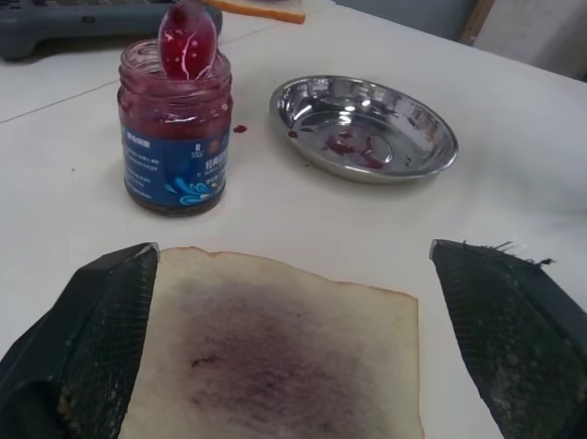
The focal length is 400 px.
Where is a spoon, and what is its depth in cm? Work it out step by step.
Pixel: (188, 37)
Opposite edges: (160, 27), (214, 27)
Span in the image = 214 - 160 = 54 px
Real span: about 2.4 cm
Distance from the camera = focal length * real span / span in the image = 400 * 2.4 / 54 = 17.8 cm
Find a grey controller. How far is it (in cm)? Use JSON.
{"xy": [93, 20], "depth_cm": 34.9}
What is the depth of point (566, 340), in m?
0.060
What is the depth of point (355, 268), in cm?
21.6
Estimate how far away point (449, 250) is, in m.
0.096
